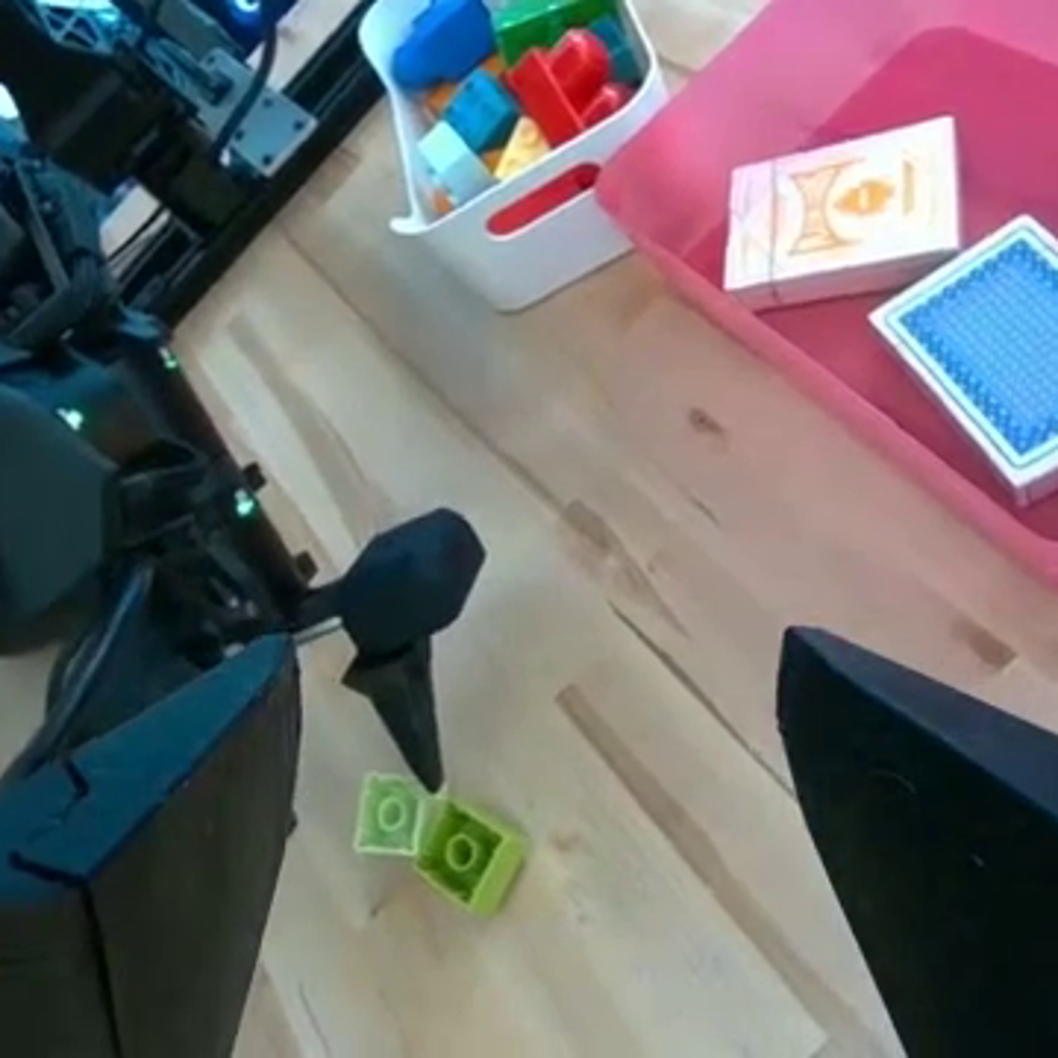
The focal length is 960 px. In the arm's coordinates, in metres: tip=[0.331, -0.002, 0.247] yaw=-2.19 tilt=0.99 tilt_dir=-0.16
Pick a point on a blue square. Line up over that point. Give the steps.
Blue square: at (1038, 351)
Where the gripper would land: (971, 899)
Offset right in the image ≈ 0.064 m
Offset up in the image ≈ 0.172 m
Image right, in the arm's axes = (cos(yaw), sin(yaw)) = (cos(-2.19), sin(-2.19)) = (-0.580, -0.814)
Image up, in the arm's axes = (-sin(yaw), cos(yaw)) = (0.814, -0.580)
Move = offset right × image right + offset up × image up = 0.064 × (-0.580, -0.814) + 0.172 × (0.814, -0.580) = (0.103, -0.152) m
Goal = tip + move = (0.331, -0.002) + (0.103, -0.152) = (0.434, -0.154) m
Distance to move = √(0.103² + (-0.152)²) = 0.184 m
Lined up to begin with (within 0.02 m)? 0.184 ≥ 0.02, so no
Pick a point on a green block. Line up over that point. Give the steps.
Green block: at (468, 856)
Where the gripper would land: (971, 899)
Offset right in the image ≈ -0.174 m
Offset up in the image ≈ 0.026 m
Image right, in the arm's axes = (cos(yaw), sin(yaw)) = (cos(-2.19), sin(-2.19)) = (-0.580, -0.814)
Image up, in the arm's axes = (-sin(yaw), cos(yaw)) = (0.814, -0.580)
Move = offset right × image right + offset up × image up = -0.174 × (-0.580, -0.814) + 0.026 × (0.814, -0.580) = (0.122, 0.127) m
Goal = tip + move = (0.331, -0.002) + (0.122, 0.127) = (0.453, 0.125) m
Distance to move = √(0.122² + 0.127²) = 0.176 m
Lined up to begin with (within 0.02 m)? 0.176 ≥ 0.02, so no
